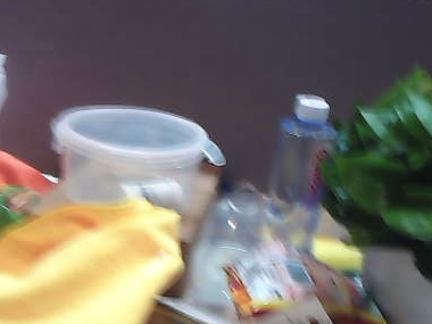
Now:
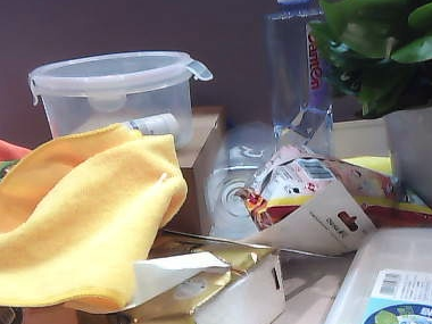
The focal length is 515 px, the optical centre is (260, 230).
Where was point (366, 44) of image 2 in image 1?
[363, 195]
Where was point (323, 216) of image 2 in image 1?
[296, 319]
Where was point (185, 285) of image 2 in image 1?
out of view
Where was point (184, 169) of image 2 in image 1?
[183, 245]
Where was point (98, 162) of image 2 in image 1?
[109, 233]
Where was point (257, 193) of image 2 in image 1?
[241, 279]
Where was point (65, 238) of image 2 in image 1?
[66, 299]
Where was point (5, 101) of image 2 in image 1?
[15, 113]
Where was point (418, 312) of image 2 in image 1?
out of view
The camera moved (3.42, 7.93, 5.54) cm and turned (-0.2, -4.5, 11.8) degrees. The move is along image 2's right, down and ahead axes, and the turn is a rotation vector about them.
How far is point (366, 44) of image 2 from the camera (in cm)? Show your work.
Same point in image 1: (363, 195)
Lens distortion: small
With the camera's turn undone = (363, 195) rotated by (0.2, 4.5, -11.8) degrees = (396, 168)
Shift in y = 168 - 44 = 124 px
Pixels from centre = 168 - 230 = -62 px
Depth = (focal length * move down - pixels from centre * move ahead) / shift = (515 * 7.93 - (-62) * 5.54) / 124 = (4083.95 - (-343.48)) / 124 = 4427.43 / 124 = 35.7 cm
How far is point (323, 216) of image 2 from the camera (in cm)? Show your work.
Same point in image 1: (296, 319)
Lens distortion: small
With the camera's turn undone = (296, 319) rotated by (0.2, 4.5, -11.8) degrees = (354, 305)
Shift in y = 305 - 216 = 89 px
Pixels from centre = 305 - 230 = 75 px
Depth = (focal length * move down - pixels from centre * move ahead) / shift = (515 * 7.93 - 75 * 5.54) / 89 = (4083.95 - 415.5) / 89 = 3668.45 / 89 = 41.2 cm
